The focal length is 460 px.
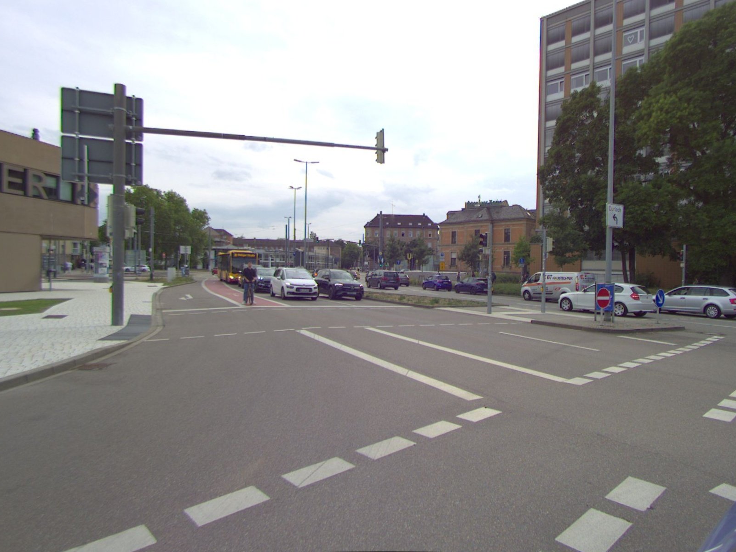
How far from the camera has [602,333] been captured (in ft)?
40.4

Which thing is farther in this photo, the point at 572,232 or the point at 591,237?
the point at 591,237

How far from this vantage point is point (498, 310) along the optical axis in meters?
19.0

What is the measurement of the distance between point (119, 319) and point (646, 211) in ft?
100

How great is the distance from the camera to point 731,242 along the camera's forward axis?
91.8ft

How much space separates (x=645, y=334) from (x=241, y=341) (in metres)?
10.5

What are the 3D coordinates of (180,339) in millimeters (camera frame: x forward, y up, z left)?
(9953, -1313, 3993)

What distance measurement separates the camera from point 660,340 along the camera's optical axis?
1102 centimetres

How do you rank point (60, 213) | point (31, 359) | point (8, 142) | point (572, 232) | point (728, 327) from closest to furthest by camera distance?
point (31, 359), point (728, 327), point (8, 142), point (60, 213), point (572, 232)

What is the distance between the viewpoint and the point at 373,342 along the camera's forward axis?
935cm

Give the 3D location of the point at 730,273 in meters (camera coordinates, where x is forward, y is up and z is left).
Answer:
(32.40, 0.19, -26.63)

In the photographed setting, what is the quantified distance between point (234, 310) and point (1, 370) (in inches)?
388

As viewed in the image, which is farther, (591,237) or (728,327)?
(591,237)

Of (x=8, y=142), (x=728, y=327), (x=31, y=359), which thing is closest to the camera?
(x=31, y=359)

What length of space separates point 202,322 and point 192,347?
4.64m

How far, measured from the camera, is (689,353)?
9224 millimetres

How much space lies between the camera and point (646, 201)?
97.4 ft

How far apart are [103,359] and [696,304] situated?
23607mm

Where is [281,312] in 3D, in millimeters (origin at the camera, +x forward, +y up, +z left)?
(15605, -1177, 2919)

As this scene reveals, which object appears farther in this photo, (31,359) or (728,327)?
(728,327)

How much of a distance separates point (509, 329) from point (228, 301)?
1288 cm

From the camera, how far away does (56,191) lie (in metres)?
25.6

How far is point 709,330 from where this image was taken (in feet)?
44.6
